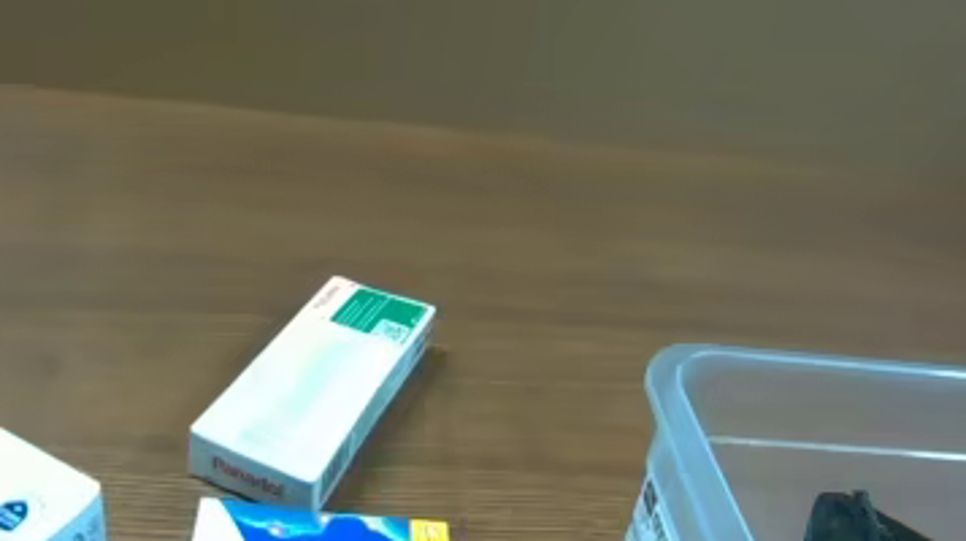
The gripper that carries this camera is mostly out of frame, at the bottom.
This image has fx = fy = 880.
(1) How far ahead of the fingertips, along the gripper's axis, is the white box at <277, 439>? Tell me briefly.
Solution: 17.1 centimetres in the pointing direction.
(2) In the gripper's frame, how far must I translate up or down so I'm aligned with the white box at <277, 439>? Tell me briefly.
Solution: Go 12.8 centimetres down.
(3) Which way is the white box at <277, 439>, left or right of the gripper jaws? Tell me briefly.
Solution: Pretty sure it's left.
